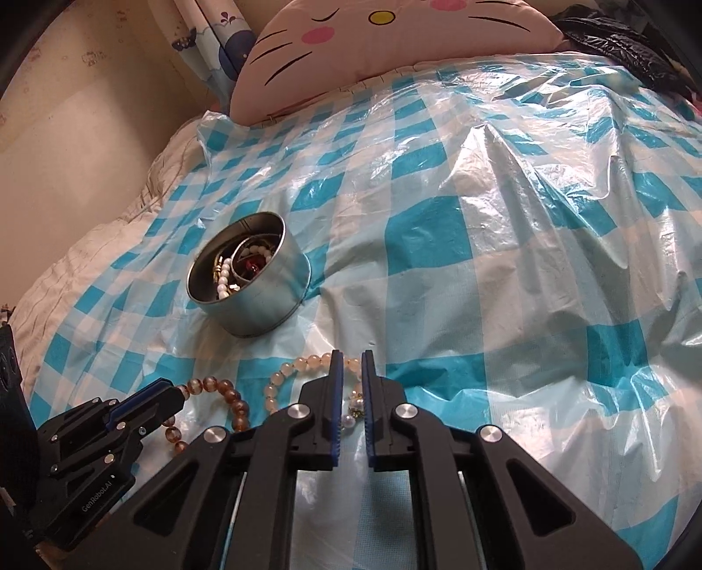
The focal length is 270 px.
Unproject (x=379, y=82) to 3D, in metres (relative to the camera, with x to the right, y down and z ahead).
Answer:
(0.073, -0.576, 0.564)

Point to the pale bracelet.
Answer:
(307, 367)

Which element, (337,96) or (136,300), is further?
(337,96)

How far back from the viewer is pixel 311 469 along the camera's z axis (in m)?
0.06

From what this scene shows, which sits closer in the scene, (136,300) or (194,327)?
(194,327)

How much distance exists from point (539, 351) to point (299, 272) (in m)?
0.17

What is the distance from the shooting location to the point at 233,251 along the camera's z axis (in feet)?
0.78

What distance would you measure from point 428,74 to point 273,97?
1.561 ft

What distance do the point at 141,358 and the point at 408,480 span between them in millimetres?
308

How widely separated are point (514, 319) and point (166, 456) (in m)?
0.24

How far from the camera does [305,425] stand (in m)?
0.07

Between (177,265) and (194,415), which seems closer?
(194,415)

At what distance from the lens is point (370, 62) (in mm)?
559

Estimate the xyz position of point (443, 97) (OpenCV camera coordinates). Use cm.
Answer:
(14.9, -32.2, 33.8)

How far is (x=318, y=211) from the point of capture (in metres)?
0.26

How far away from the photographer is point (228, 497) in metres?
0.05

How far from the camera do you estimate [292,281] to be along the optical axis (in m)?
0.20

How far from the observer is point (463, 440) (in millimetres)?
68
